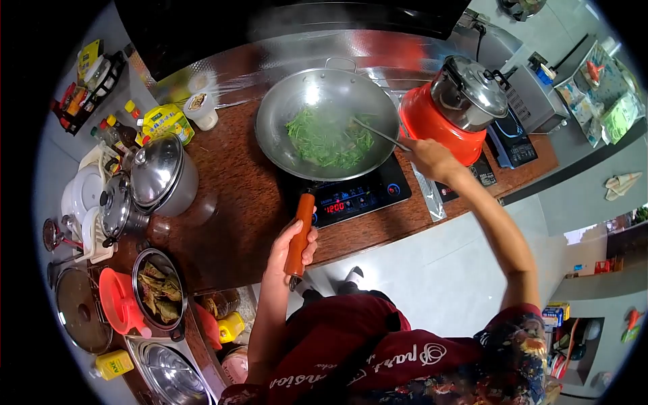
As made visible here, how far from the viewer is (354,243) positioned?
53.5 centimetres

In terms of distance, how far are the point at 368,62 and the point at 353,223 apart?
74.1cm

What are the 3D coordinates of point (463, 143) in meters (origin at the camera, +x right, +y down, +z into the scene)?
(0.403, -0.218, 0.636)

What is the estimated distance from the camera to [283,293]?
32.9cm

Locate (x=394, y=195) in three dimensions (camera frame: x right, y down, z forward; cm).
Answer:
(11.9, -2.4, 54.4)

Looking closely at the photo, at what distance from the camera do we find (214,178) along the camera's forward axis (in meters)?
0.512

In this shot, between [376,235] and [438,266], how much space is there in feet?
3.661

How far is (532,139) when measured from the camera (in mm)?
779

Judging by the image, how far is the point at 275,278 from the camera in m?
0.326

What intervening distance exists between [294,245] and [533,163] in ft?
4.009

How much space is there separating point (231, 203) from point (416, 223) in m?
0.527

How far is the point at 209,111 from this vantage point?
502 mm

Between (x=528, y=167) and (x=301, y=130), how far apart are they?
110.1 centimetres

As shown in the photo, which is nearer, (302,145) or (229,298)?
(302,145)

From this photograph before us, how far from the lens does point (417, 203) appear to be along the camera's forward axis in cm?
59.6

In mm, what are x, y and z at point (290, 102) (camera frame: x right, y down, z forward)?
(-169, -292, 527)

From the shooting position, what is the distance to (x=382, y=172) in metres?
0.548

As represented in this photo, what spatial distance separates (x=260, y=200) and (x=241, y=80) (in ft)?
1.317

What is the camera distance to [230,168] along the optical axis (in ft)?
1.737
